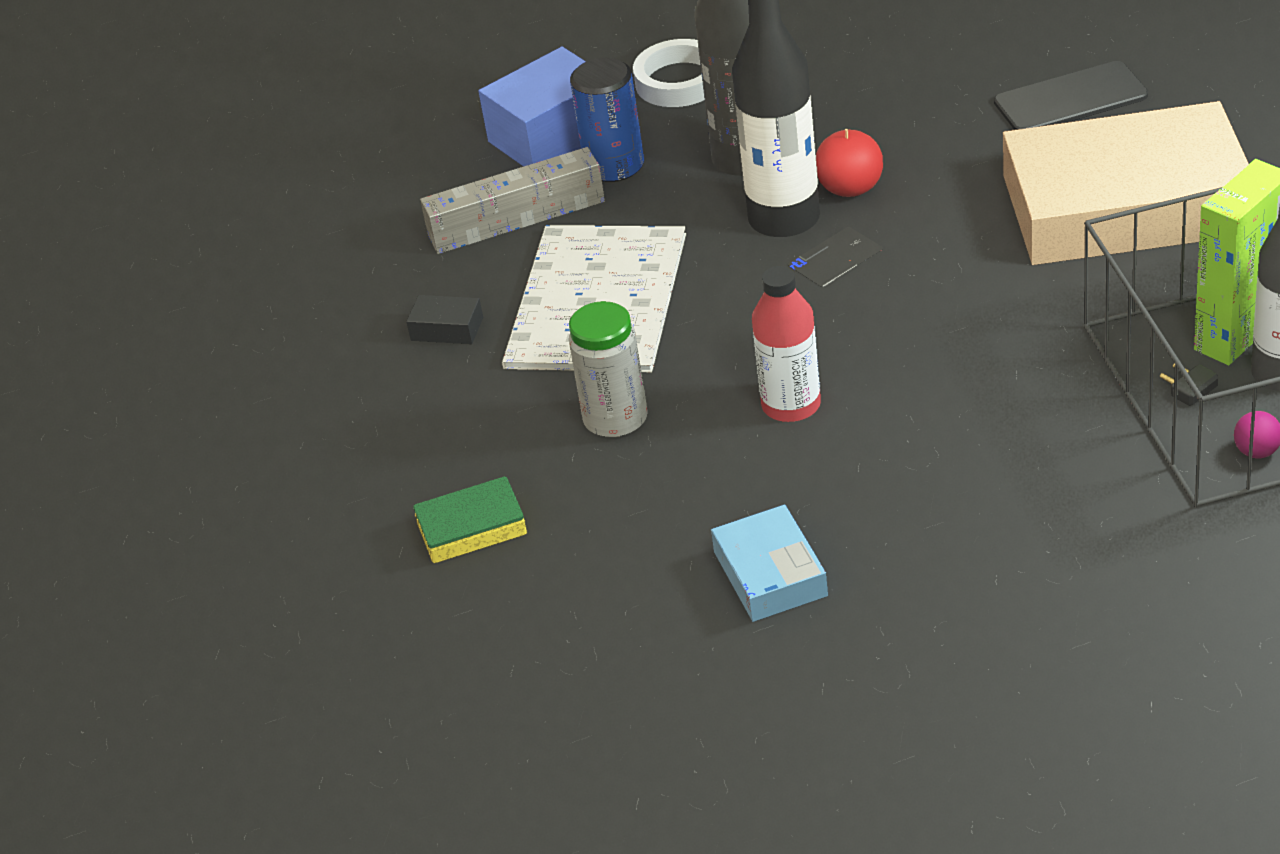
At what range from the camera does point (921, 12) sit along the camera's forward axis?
279.3 centimetres

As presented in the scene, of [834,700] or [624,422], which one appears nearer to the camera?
[834,700]

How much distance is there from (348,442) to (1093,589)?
73.5 cm

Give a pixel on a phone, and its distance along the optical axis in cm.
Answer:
(1071, 96), 262.3 cm

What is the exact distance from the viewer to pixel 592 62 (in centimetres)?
257.6

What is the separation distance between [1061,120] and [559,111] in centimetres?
54.1

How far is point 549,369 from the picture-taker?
239.8 centimetres

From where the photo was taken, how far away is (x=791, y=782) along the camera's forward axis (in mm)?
1977

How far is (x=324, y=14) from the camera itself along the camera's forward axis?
2943 millimetres

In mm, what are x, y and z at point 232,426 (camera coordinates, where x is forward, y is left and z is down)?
(2391, 403, 0)

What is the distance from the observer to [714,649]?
2096mm

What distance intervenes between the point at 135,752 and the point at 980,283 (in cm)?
94.6

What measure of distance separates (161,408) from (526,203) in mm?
442

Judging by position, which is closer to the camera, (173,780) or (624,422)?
(173,780)

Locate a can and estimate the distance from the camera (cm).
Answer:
[608,116], 255.7 cm

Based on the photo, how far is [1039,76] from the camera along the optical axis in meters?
2.672

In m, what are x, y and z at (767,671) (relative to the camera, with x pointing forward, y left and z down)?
(2.070, -0.109, 0.209)

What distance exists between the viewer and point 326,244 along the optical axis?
8.517 ft

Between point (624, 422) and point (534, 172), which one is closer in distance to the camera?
point (624, 422)
